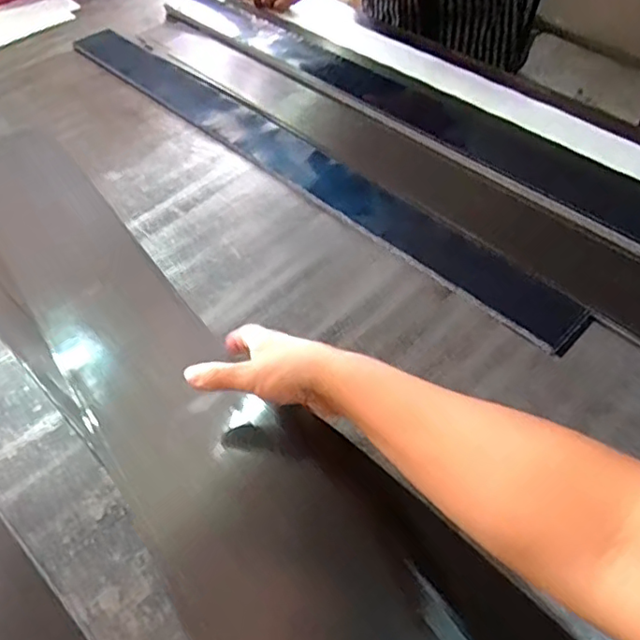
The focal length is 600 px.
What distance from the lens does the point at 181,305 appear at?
594 millimetres

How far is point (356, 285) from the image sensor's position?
621 mm

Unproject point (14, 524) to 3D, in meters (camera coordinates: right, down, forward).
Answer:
(-0.237, 0.159, 0.464)

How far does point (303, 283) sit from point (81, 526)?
1.002 ft

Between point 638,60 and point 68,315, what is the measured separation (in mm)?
2510

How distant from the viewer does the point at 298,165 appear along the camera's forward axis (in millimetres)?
746

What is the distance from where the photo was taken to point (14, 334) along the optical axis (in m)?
0.58

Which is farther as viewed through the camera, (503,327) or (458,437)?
(503,327)

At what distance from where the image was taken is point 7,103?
86.9cm

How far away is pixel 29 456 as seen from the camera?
0.50 metres

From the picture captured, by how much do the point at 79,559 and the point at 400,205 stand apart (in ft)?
1.58

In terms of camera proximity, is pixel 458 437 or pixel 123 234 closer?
pixel 458 437

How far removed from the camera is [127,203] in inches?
28.12

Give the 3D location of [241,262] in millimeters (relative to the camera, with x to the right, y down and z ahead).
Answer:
(-85, -63, 648)

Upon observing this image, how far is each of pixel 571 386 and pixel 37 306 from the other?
0.52 m

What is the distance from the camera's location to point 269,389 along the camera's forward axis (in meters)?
0.42

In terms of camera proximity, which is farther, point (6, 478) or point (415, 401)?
point (6, 478)

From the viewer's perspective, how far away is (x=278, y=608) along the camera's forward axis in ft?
1.27

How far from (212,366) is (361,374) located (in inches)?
5.07

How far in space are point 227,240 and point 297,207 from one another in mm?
94

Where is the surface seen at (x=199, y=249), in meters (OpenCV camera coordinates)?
(-0.133, -0.078, 0.662)

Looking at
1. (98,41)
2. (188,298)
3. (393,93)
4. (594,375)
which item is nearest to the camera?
(594,375)

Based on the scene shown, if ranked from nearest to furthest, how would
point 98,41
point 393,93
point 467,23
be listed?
point 393,93 < point 98,41 < point 467,23
